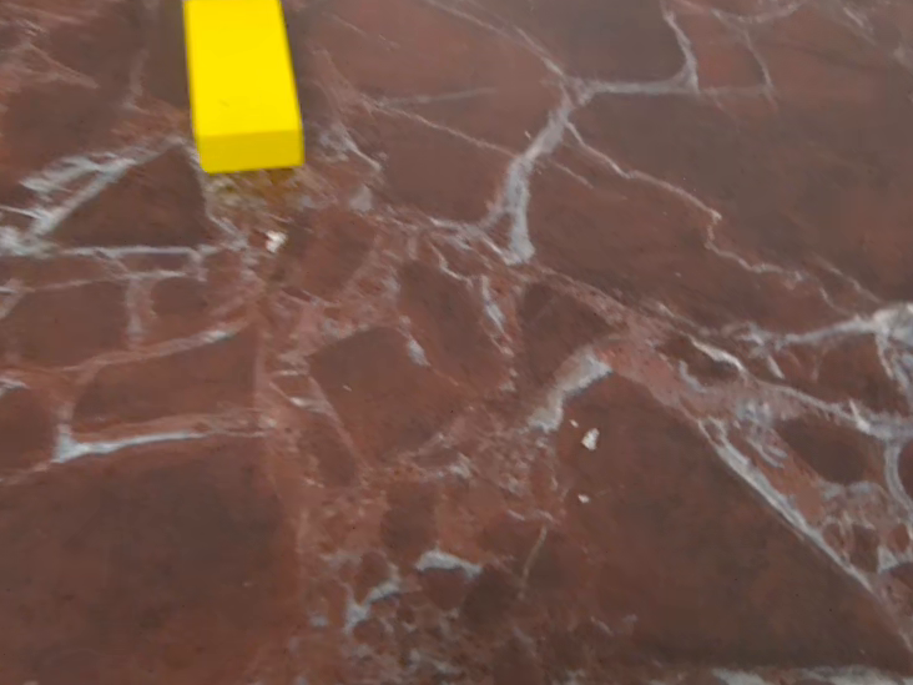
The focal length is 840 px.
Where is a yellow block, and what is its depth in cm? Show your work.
Pixel: (245, 99)
Opposite edges: (189, 86), (292, 76)
Size in the image = sqrt((292 - 189)**2 + (86 - 76)**2) = 103 px
True size ~ 3.1 cm
Depth = focal length * true size / size in the image = 840 * 3.1 / 103 = 25.3 cm
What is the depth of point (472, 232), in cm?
25.5
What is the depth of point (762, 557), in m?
0.208
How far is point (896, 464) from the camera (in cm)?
22.9
